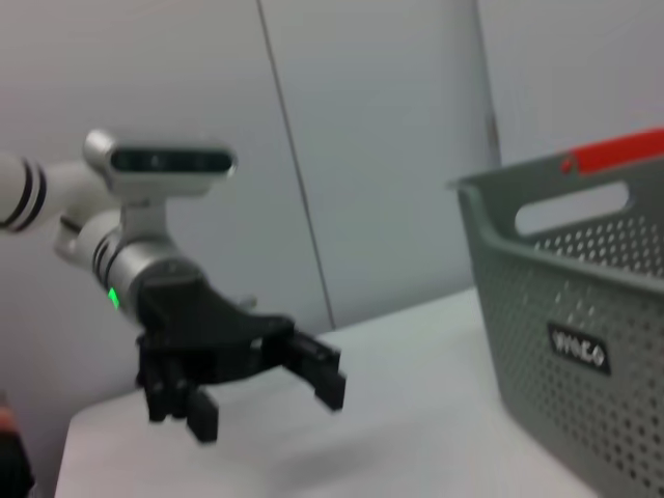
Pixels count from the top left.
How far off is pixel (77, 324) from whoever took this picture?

approx. 28.7 in

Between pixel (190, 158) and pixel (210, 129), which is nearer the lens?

pixel (190, 158)

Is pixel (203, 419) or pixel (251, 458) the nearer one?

pixel (203, 419)

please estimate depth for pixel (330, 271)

approx. 32.4 in

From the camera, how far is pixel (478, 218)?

approx. 17.4 in

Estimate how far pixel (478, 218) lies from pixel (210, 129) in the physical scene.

approx. 16.5 in

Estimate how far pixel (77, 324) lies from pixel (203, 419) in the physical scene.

approx. 16.5 in

